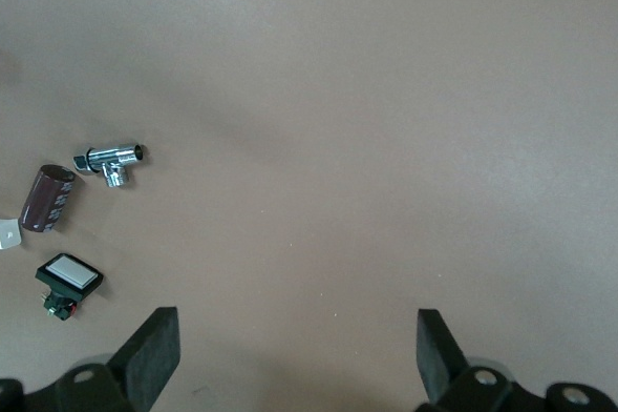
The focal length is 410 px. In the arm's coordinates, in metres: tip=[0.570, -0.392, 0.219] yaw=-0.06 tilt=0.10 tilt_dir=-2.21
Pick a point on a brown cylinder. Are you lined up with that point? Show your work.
Brown cylinder: pixel (52, 184)
Going straight down, the gripper lands at: (326, 202)
Gap right in the image ≈ -0.253 m
Gap up in the image ≈ 0.024 m
Image right, in the arm's axes = (cos(yaw), sin(yaw)) = (cos(-0.06), sin(-0.06)) = (0.998, -0.060)
Image up, in the arm's axes = (-sin(yaw), cos(yaw)) = (0.060, 0.998)
Move = gap right × image right + gap up × image up = -0.253 × (0.998, -0.060) + 0.024 × (0.060, 0.998) = (-0.251, 0.039) m
Target = tip + move = (0.570, -0.392) + (-0.251, 0.039) = (0.319, -0.353) m
Length of the move = √((-0.251)² + 0.039²) = 0.254 m
Lined up (within 0.02 m)? 0.254 ≥ 0.02, so no
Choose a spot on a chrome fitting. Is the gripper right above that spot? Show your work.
Chrome fitting: pixel (108, 162)
Going straight down, the gripper lands at: (326, 202)
Gap right in the image ≈ -0.199 m
Gap up in the image ≈ 0.043 m
Image right, in the arm's axes = (cos(yaw), sin(yaw)) = (cos(-0.06), sin(-0.06)) = (0.998, -0.060)
Image up, in the arm's axes = (-sin(yaw), cos(yaw)) = (0.060, 0.998)
Move = gap right × image right + gap up × image up = -0.199 × (0.998, -0.060) + 0.043 × (0.060, 0.998) = (-0.196, 0.055) m
Target = tip + move = (0.570, -0.392) + (-0.196, 0.055) = (0.374, -0.337) m
Length of the move = √((-0.196)² + 0.055²) = 0.204 m
Lined up (within 0.02 m)? 0.204 ≥ 0.02, so no
